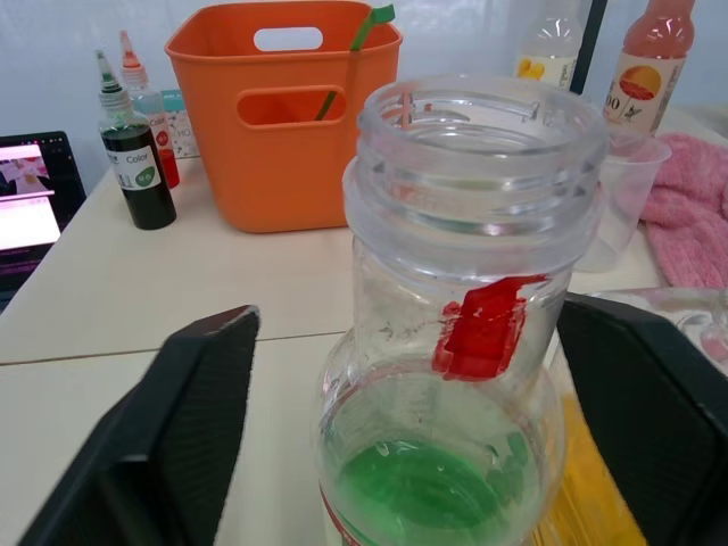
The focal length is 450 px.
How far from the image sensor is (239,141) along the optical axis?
0.340 m

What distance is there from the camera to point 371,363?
0.092 m

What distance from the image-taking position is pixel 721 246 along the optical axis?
0.319 metres

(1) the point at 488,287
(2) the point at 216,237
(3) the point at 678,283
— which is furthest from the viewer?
(2) the point at 216,237

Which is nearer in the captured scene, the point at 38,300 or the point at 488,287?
the point at 488,287

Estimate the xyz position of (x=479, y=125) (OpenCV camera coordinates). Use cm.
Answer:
(1.8, -2.3, 7.0)

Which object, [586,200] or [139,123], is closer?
[586,200]

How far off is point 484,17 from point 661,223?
0.443m

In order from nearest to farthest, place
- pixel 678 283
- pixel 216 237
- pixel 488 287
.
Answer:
pixel 488 287, pixel 678 283, pixel 216 237

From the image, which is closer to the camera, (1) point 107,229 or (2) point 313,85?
(2) point 313,85

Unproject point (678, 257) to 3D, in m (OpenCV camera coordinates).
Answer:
(0.236, -0.011, 0.332)

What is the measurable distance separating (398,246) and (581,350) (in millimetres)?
44

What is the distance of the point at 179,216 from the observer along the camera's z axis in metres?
0.427

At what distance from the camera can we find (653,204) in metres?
0.381

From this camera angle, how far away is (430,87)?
78mm

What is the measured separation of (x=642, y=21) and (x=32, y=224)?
833mm

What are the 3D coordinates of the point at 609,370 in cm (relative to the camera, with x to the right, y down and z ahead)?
(4.2, 1.7, 7.6)

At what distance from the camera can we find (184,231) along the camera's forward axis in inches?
16.02

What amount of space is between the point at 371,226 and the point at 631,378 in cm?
4.7

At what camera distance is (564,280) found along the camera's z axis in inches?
2.93

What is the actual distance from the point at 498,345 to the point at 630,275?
0.327 metres

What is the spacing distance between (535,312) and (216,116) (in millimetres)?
312

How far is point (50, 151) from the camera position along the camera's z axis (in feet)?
2.013
